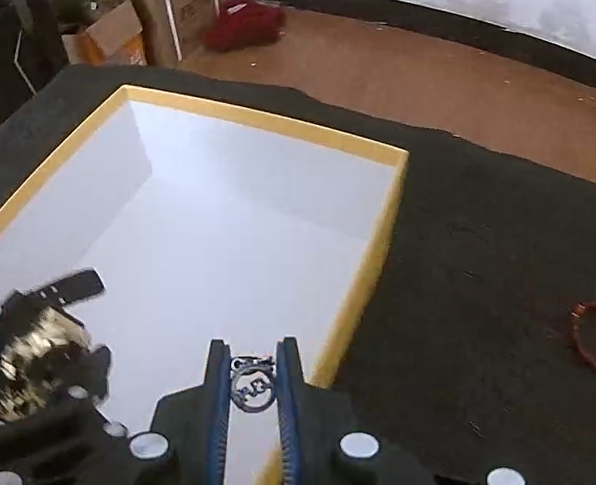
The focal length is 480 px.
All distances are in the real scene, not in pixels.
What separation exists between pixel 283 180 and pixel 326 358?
0.596 feet

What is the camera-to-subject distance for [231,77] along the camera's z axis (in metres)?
1.33

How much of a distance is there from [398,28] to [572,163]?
0.76m

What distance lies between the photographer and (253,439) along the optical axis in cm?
29.6

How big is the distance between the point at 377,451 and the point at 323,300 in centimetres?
28.1

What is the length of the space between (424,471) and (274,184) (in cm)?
32.7

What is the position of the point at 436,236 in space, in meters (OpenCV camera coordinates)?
(0.122, -0.005, 0.403)

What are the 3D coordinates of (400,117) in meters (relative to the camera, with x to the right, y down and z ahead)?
(0.277, -0.329, 1.207)

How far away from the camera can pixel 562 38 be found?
1.27 meters

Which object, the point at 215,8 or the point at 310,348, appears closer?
the point at 310,348

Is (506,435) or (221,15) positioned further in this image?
(221,15)

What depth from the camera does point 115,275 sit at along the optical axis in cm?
37.5

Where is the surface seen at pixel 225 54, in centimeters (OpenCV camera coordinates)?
(-22.5, -60.2, 141.7)

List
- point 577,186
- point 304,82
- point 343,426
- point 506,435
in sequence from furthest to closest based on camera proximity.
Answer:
point 304,82
point 577,186
point 506,435
point 343,426

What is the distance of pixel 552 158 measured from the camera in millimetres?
1120

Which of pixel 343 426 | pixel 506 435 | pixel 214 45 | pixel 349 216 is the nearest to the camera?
pixel 343 426

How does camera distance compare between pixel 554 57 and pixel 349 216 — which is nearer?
pixel 349 216

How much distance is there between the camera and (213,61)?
4.568 ft

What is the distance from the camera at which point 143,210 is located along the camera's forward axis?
0.42 metres

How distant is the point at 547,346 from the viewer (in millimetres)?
335

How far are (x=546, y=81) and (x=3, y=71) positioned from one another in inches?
62.61

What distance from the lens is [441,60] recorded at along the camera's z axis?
1.39 m

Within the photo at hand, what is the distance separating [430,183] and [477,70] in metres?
1.14
